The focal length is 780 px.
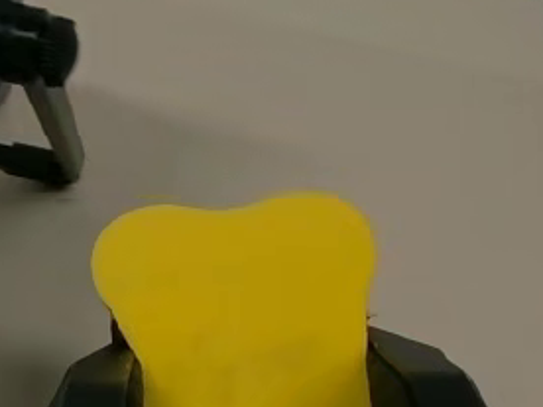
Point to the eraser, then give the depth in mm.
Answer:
(242, 315), 96 mm

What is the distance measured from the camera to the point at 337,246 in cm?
10.4

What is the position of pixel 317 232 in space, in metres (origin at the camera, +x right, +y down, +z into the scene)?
(0.006, 0.004, 0.105)

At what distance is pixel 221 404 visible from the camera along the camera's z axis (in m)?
0.090

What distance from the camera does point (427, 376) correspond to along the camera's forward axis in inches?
3.32

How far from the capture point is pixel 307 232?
0.342 feet

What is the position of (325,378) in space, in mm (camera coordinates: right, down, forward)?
(6, 21, 93)

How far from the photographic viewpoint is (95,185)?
256mm

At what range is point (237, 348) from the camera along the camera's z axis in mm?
94

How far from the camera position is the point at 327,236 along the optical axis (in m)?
0.104

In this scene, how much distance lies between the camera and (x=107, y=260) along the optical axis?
0.099 metres
